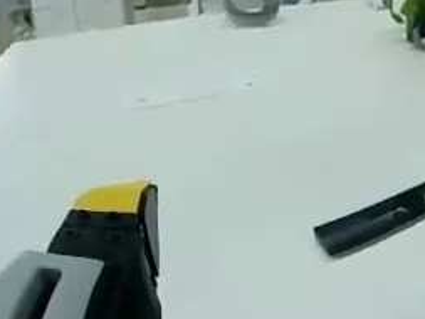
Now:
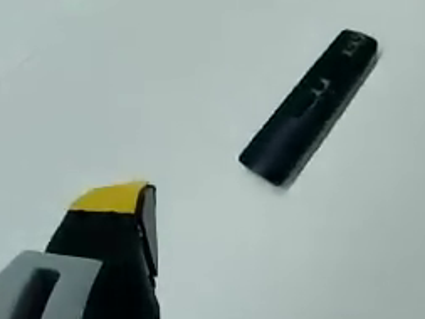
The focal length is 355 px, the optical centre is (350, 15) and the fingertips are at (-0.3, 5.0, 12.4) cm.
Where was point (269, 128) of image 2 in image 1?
[346, 219]
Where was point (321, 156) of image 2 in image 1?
[373, 252]
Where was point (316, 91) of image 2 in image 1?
[389, 210]
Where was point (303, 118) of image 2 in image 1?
[372, 222]
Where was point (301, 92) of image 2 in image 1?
[379, 207]
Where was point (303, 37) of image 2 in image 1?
[398, 176]
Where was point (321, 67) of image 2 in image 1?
[401, 198]
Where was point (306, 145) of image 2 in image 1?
[366, 239]
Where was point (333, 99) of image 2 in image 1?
[400, 220]
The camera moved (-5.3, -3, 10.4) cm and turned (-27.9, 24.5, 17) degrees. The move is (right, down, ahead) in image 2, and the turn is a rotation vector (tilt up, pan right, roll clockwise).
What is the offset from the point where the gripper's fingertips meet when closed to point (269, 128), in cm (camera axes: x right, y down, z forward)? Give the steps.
Match in image 1: (346, 219)
Lens distortion: too large to triangulate
Depth by eye ≈ 24.9 cm
Right of the camera ≈ -6.0 cm
Down from the camera ≈ 8.4 cm
Offset = (right, down, depth) - fingertips = (-6.0, 8.4, 24.9) - (-0.3, 5.0, 12.4) = (-5.7, 3.4, 12.5) cm
Is that point where the fingertips would close? no
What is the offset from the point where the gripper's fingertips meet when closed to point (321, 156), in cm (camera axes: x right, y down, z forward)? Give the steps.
Match in image 1: (373, 252)
Lens distortion: too large to triangulate
Depth by eye ≈ 24.3 cm
Right of the camera ≈ -2.1 cm
Down from the camera ≈ 10.3 cm
Offset = (right, down, depth) - fingertips = (-2.1, 10.3, 24.3) - (-0.3, 5.0, 12.4) = (-1.8, 5.3, 11.9) cm
Is that point where the fingertips would close? no
